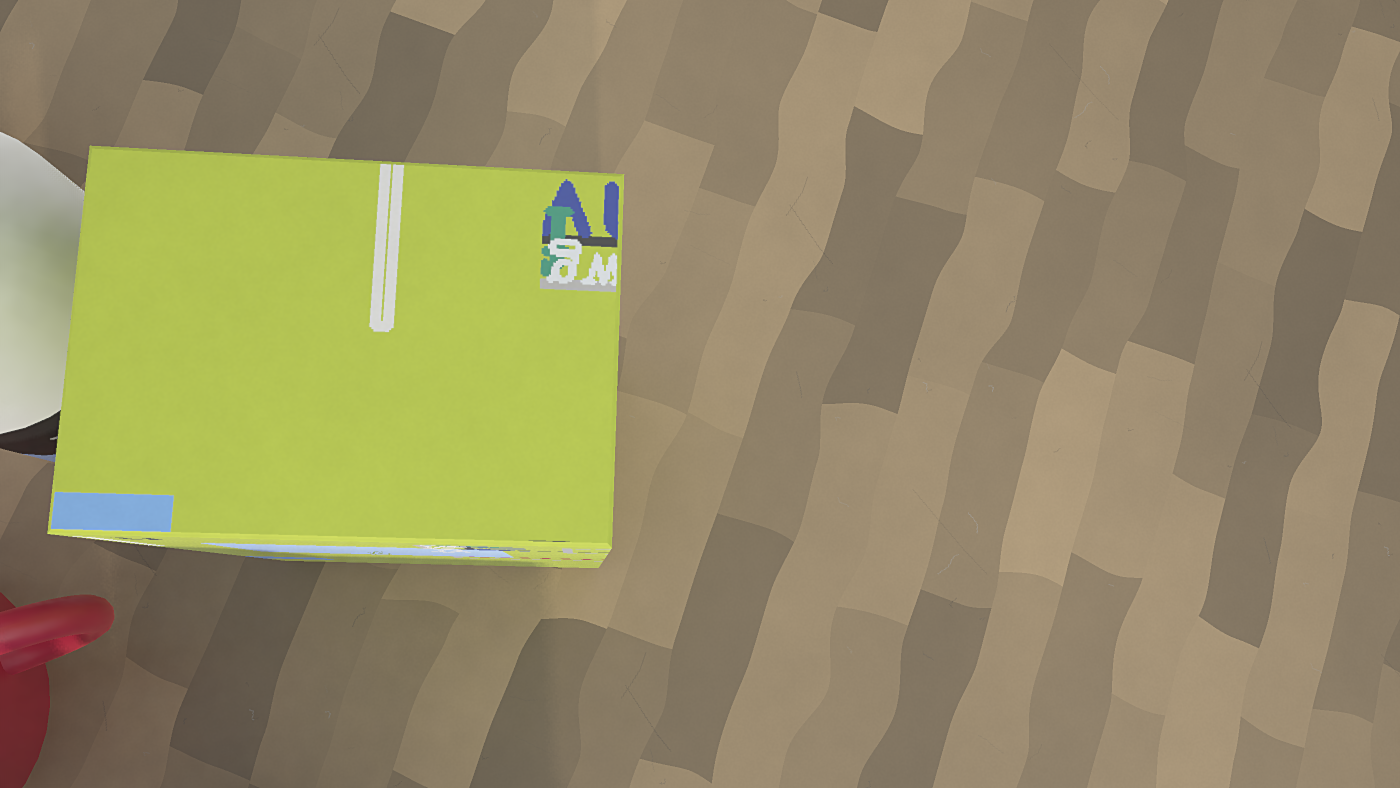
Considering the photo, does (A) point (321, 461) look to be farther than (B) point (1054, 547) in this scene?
No

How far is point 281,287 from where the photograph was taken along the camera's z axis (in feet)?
0.692

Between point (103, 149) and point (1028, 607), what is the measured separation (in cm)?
29.2

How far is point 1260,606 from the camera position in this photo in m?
0.392

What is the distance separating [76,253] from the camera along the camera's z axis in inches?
9.23

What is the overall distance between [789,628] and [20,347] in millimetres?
230

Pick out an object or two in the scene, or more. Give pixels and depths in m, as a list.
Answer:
- box (342, 360): 0.210 m

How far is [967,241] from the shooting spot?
402 millimetres

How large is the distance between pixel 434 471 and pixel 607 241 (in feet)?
0.167

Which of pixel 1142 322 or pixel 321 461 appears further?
pixel 1142 322

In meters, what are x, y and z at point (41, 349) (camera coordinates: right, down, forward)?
(-0.125, -0.008, 0.231)

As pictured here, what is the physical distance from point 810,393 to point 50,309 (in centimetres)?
22.5

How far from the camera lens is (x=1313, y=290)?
411mm

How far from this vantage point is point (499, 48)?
0.397 m

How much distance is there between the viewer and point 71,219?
23.5 cm

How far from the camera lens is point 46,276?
227 mm

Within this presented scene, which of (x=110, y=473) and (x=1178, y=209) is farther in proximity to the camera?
(x=1178, y=209)

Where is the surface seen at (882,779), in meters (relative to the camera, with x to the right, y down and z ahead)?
(0.056, 0.118, 0.371)
